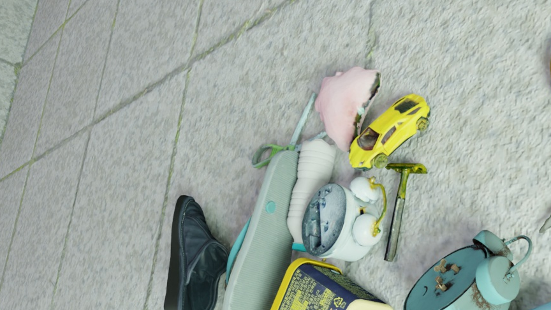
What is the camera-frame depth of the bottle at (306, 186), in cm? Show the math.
Opposite edges: (320, 138), (299, 249)
True size across the view ~ 13.8 cm
Size in pixels = sqrt((320 - 299)**2 + (249 - 138)**2) = 113 px
Focal length ~ 590 px
Distance = focal length * true size / size in pixels = 590 * 13.8 / 113 = 72.1 cm
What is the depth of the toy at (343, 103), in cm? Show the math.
Opposite edges: (374, 69), (337, 147)
True size across the view ~ 10.4 cm
Size in pixels = sqrt((374 - 337)**2 + (147 - 69)**2) = 86 px
Distance = focal length * true size / size in pixels = 590 * 10.4 / 86 = 71.3 cm
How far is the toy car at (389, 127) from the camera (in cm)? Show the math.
Opposite edges: (352, 167), (425, 100)
True size across the view ~ 10.7 cm
Size in pixels = sqrt((425 - 352)**2 + (167 - 100)**2) = 99 px
Distance = focal length * true size / size in pixels = 590 * 10.7 / 99 = 63.8 cm
